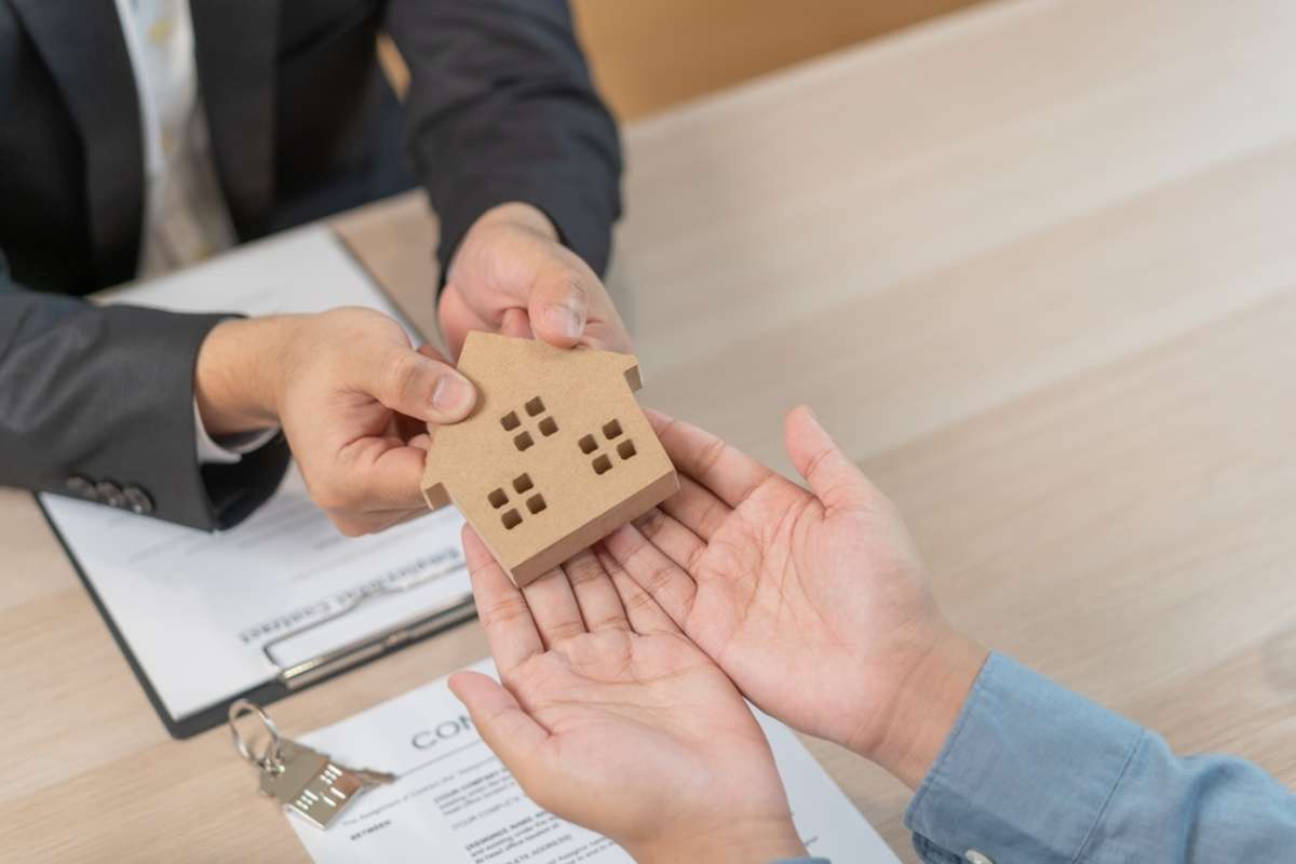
Question: For this image, determine the depth of the clipboard metal clip.
a. 158.8 centimetres
b. 248.0 centimetres
c. 101.7 centimetres
Answer: c.

Question: For this image, determine the depth of the white paper document at (x=271, y=550).
a. 186.1 centimetres
b. 107.3 centimetres
Answer: b.

Question: For this image, determine the depth of pixel (x=1122, y=410).
a. 111.4 centimetres
b. 24.8 centimetres
c. 52.5 centimetres
Answer: a.

Question: For this image, determine the depth of the black clipboard.
a. 100.6 centimetres
b. 62.4 centimetres
Answer: a.

Question: For this image, determine the depth of pixel (x=876, y=598).
a. 91.0 centimetres
b. 164.5 centimetres
Answer: a.

